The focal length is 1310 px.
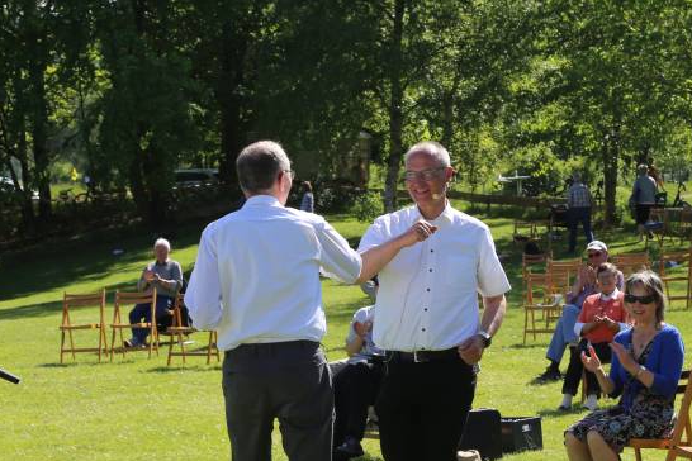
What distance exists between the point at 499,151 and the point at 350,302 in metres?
13.8

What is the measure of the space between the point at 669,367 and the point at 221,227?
3.45 meters

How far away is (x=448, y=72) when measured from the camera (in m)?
32.5

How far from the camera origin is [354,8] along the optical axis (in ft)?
103

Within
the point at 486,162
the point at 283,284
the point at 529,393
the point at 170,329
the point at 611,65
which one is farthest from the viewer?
the point at 486,162

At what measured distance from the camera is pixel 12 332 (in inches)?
901

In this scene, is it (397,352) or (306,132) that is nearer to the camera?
(397,352)

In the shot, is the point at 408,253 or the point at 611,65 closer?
the point at 408,253

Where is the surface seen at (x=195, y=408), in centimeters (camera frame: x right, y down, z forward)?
(-146, 174, 1290)

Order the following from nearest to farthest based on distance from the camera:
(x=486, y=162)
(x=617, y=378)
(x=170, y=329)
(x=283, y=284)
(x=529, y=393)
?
(x=283, y=284)
(x=617, y=378)
(x=529, y=393)
(x=170, y=329)
(x=486, y=162)

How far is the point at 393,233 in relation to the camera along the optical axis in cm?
603

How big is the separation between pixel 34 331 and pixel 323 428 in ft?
59.8

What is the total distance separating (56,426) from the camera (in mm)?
12175

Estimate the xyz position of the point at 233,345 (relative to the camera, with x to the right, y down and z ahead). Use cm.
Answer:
(-45, 46, 531)

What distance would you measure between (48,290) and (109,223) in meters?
8.99

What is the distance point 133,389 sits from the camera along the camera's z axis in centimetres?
1467

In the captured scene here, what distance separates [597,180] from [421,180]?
3823 cm

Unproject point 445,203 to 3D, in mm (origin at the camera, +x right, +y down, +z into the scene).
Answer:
(461, -126, 6044)

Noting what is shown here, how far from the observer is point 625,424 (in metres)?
7.46

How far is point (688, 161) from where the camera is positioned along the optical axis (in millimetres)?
55765

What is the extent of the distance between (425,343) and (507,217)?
3246cm

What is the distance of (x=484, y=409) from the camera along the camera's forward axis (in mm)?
9472

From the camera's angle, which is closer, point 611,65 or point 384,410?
point 384,410
